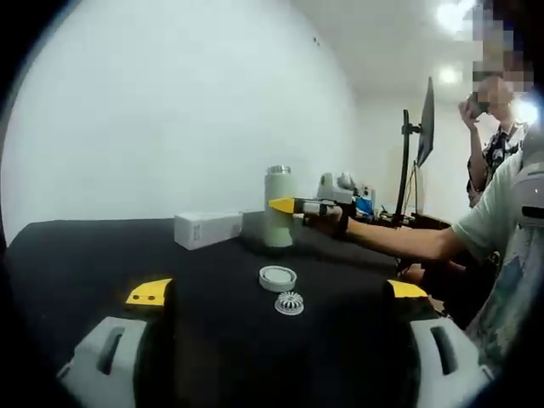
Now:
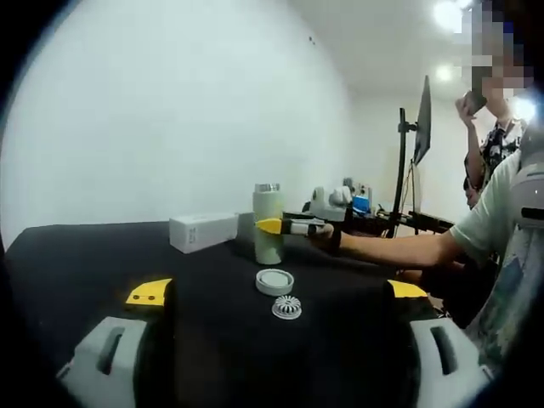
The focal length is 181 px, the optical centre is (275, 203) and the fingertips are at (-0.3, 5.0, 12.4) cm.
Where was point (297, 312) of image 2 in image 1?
[300, 308]
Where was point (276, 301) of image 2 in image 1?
[279, 297]
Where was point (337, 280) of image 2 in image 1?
[339, 278]
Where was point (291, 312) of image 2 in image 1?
[294, 308]
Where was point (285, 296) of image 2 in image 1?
[288, 292]
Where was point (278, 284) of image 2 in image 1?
[281, 280]
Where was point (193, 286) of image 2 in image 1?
[194, 284]
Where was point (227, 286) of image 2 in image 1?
[231, 281]
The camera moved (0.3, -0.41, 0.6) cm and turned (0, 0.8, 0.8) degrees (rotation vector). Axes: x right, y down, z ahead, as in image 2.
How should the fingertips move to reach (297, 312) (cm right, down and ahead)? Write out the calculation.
In image 1: (300, 308)
Lens distortion: too large to triangulate
Depth by eye ~ 21.3 cm
Right of the camera ~ 3.0 cm
Down from the camera ~ 14.7 cm
Offset = (right, down, depth) - fingertips = (3.0, 14.7, 21.3) - (-0.3, 5.0, 12.4) = (3.3, 9.7, 8.9) cm
If I closed now, would that point be between the fingertips? no
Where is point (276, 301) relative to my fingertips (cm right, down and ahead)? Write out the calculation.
In image 1: (279, 297)
Lens distortion: small
With the camera's turn undone = (279, 297) rotated by (0, -0.8, -0.8) degrees = (278, 297)
Parallax in y = 297 - 301 = -4 px, too small to triangulate
Depth by eye ~ 22.3 cm
Right of the camera ~ 0.1 cm
Down from the camera ~ 13.4 cm
Offset = (right, down, depth) - fingertips = (0.1, 13.4, 22.3) - (-0.3, 5.0, 12.4) = (0.4, 8.4, 9.9) cm
If I closed now, would that point be between the fingertips? no
